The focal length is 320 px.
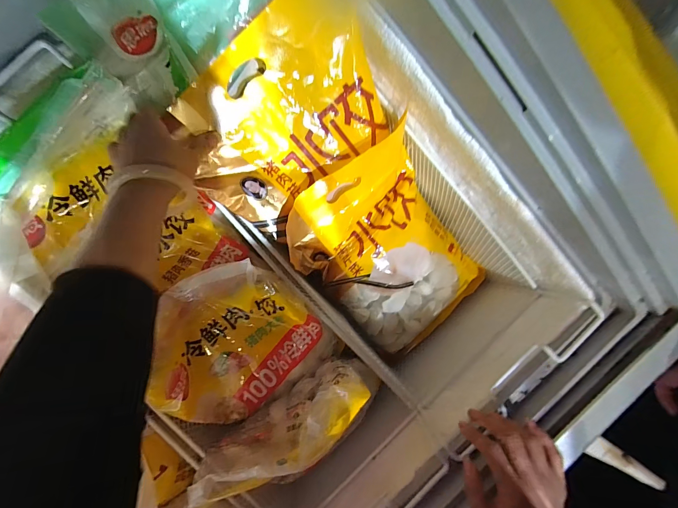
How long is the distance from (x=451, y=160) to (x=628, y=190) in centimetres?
20.1

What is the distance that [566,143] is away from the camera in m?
0.328

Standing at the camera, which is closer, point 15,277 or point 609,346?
point 15,277

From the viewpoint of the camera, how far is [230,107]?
0.383m

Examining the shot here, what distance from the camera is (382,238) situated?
0.497m

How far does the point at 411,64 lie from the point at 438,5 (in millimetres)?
63

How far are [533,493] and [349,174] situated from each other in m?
0.410

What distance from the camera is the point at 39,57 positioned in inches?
12.56

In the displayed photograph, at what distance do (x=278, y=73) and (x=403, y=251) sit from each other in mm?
304

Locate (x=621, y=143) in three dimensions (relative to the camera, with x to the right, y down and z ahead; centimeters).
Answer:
(27.9, -10.9, 31.2)

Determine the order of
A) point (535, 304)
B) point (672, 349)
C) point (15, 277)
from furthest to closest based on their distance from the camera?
point (535, 304) → point (672, 349) → point (15, 277)

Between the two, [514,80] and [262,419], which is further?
[262,419]

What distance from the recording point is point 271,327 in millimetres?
450

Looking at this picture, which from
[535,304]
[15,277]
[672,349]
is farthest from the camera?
[535,304]

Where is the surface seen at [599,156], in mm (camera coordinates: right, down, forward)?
(264, -98, 320)

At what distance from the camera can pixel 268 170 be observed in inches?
16.84

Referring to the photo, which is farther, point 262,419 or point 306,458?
point 262,419

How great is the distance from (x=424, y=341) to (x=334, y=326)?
23.3cm

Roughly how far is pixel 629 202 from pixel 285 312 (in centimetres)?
40.2

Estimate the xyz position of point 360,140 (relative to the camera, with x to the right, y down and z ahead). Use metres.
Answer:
(0.030, -0.158, 0.438)

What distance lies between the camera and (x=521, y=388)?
39.9 cm

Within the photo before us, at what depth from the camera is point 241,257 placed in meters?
0.458

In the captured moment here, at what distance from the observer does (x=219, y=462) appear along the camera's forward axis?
0.424m
